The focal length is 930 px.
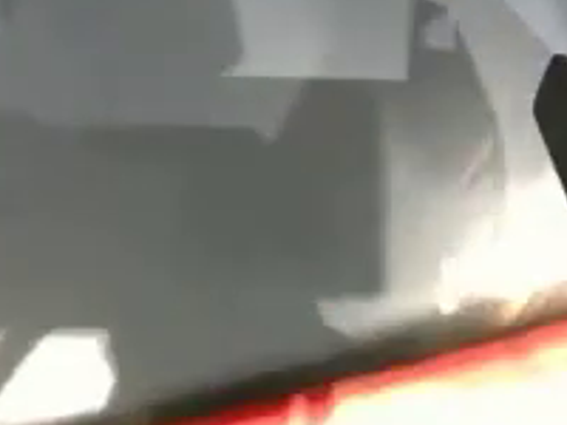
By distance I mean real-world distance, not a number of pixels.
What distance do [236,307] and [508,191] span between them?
56mm

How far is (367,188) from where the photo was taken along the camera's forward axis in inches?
7.35

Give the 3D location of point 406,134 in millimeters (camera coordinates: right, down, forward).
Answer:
(23, -15, 187)

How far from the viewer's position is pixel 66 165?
0.598 ft

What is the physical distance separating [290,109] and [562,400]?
7.6cm

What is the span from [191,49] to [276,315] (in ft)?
0.179

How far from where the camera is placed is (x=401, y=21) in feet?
0.613

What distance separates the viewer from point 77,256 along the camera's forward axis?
183mm

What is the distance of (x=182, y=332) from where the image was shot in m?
0.184

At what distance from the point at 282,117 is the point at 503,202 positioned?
45 millimetres

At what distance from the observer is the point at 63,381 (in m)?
0.182

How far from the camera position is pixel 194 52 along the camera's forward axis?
184 mm

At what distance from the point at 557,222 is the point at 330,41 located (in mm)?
54

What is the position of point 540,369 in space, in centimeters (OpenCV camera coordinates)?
(4.7, 2.9, 19.0)

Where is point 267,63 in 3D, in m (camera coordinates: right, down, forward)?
(-0.003, -0.029, 0.185)

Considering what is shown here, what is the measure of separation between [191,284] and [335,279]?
2.8cm

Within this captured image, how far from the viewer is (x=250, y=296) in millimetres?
185

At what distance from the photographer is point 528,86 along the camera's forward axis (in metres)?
0.189
